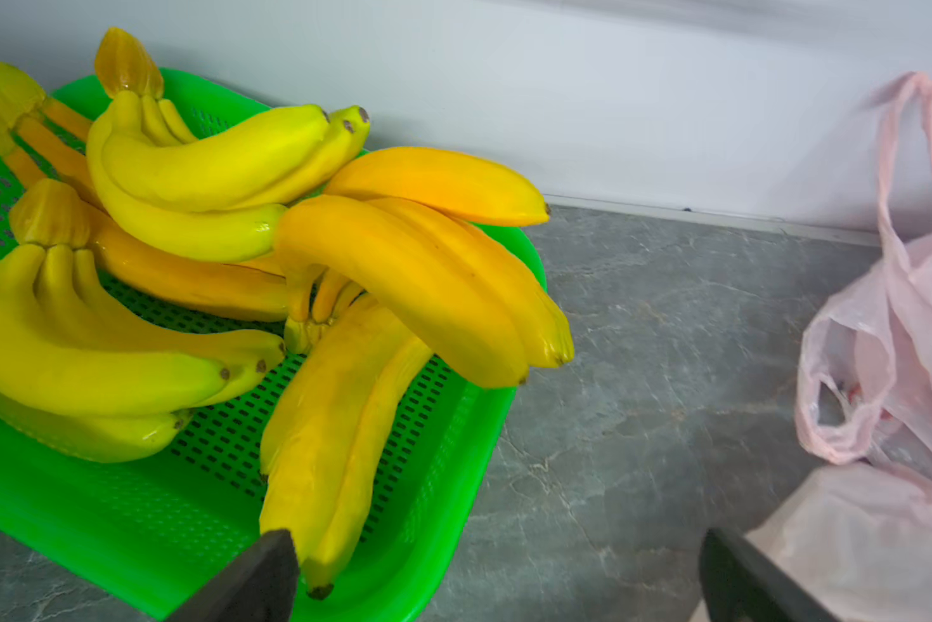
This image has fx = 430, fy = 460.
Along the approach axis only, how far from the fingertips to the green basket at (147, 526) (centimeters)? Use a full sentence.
The gripper's remaining advance to be level with the green basket at (147, 526) is 8.3 cm.
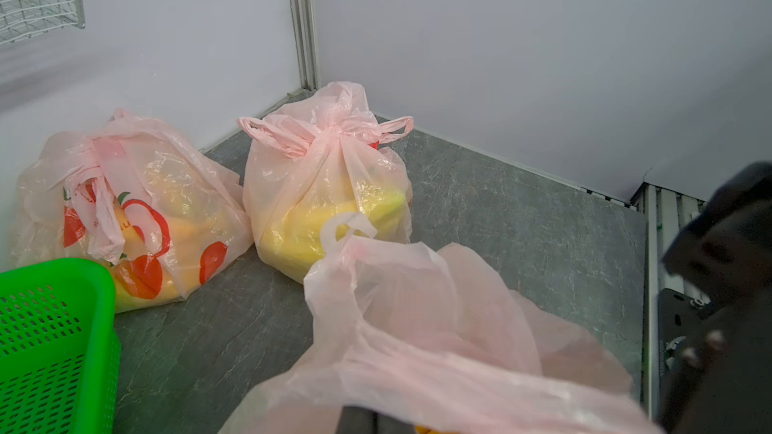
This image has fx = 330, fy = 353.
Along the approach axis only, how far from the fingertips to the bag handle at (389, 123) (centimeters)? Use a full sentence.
The gripper's remaining advance to be level with the bag handle at (389, 123) is 41.6 cm.
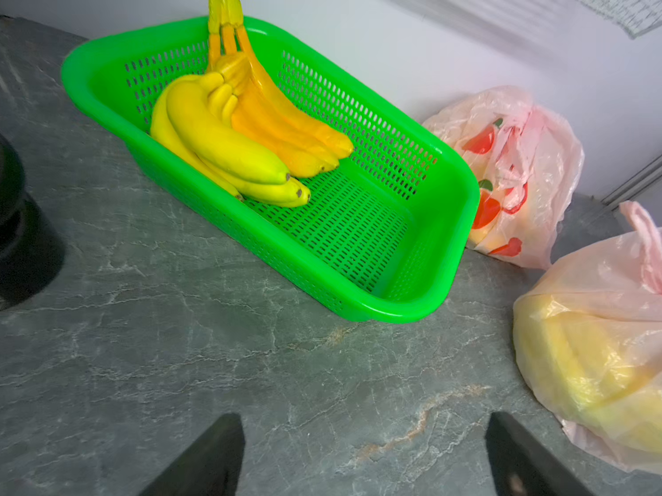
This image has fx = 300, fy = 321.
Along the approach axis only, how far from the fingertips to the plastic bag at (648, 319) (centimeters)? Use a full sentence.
The gripper's remaining advance to be level with the plastic bag at (648, 319) is 18.1 cm.
